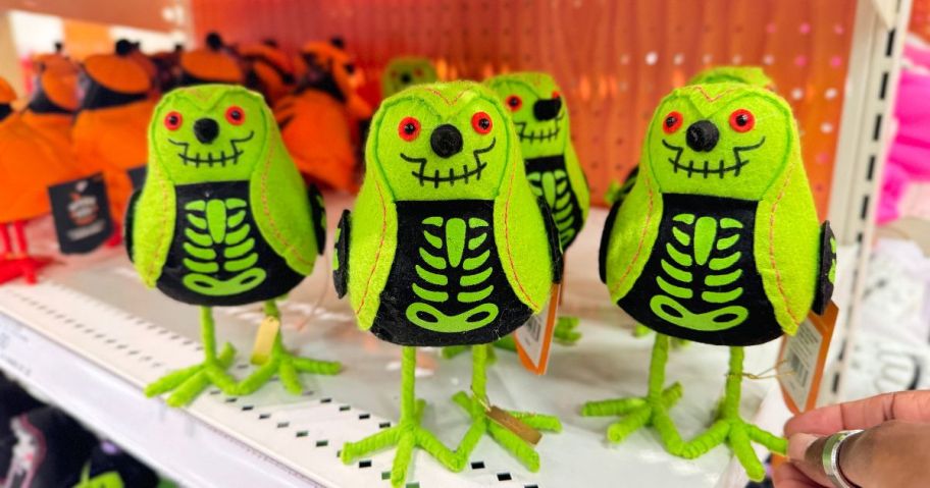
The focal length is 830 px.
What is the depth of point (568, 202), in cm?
45.5
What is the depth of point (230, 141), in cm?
39.3
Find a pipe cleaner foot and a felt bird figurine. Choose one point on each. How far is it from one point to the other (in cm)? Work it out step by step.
Pipe cleaner foot: at (502, 431), depth ≈ 38.5 cm
Felt bird figurine: at (714, 251), depth ≈ 34.6 cm
Offset in the image plane ≈ 12.0 cm
Depth offset = 38.5 - 34.6 = 3.9 cm
Total distance = sqrt(offset in the image plane^2 + depth offset^2) = sqrt(12.0^2 + 3.9^2) = 12.6 cm
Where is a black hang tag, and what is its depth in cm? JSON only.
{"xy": [81, 214], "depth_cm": 57.4}
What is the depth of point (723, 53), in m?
0.60
